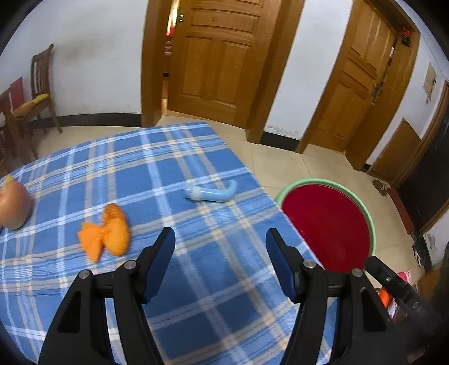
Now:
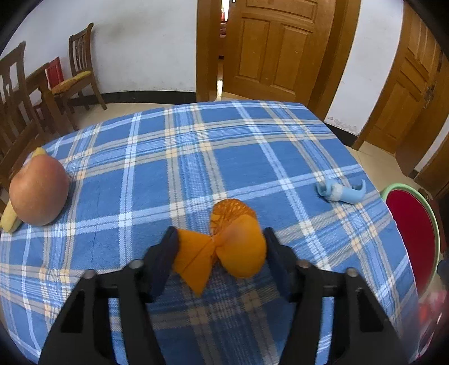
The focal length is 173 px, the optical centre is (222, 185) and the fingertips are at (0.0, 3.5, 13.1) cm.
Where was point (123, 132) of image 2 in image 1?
[63, 162]
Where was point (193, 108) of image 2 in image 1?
[109, 140]
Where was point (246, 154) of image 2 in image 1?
[136, 173]
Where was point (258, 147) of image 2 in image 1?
[145, 166]
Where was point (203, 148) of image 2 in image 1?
[109, 171]
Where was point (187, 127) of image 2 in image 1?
[102, 156]
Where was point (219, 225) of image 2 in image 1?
[106, 221]
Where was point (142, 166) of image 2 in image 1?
[73, 187]
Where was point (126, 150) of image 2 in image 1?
[64, 176]
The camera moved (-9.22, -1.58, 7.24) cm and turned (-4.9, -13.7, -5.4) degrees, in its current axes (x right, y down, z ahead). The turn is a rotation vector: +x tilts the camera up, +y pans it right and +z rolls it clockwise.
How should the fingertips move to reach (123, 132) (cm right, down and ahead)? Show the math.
In image 1: (63, 162)
Lens distortion: too large to triangulate
Depth by eye ≈ 19.3 cm
Right of the camera ≈ -13.0 cm
Down from the camera ≈ -7.0 cm
From the fingertips = (right, down, depth) − fingertips = (-13.0, -7.0, 19.3) − (0.0, 3.5, 13.1) = (-13.0, -10.5, 6.2) cm
Is that point where the fingertips would close? no
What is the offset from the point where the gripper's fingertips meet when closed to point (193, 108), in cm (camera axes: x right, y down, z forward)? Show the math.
In image 1: (109, 140)
Lens distortion: too large to triangulate
Depth by eye ≈ 22.9 cm
Right of the camera ≈ -4.2 cm
Down from the camera ≈ -11.1 cm
From the fingertips = (right, down, depth) − fingertips = (-4.2, -11.1, 22.9) − (0.0, 3.5, 13.1) = (-4.2, -14.6, 9.8) cm
Is that point where the fingertips would close? no
